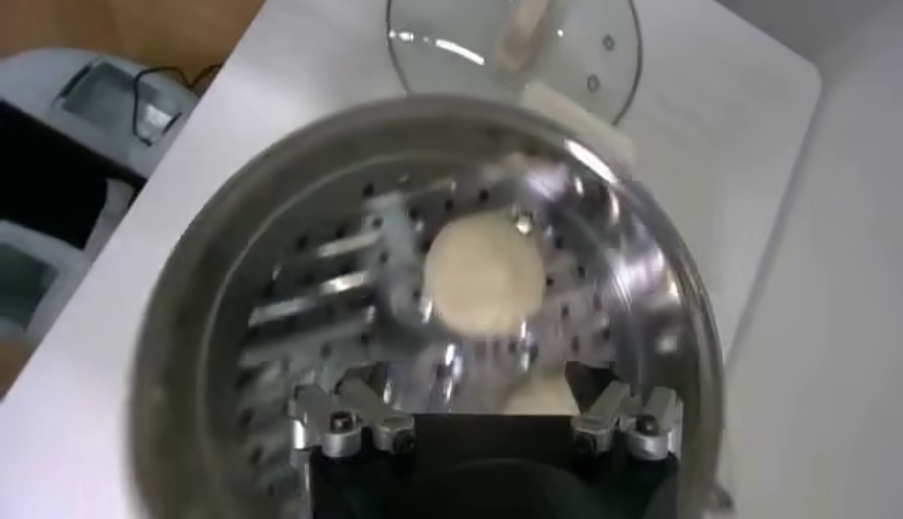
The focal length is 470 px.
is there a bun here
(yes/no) Yes.
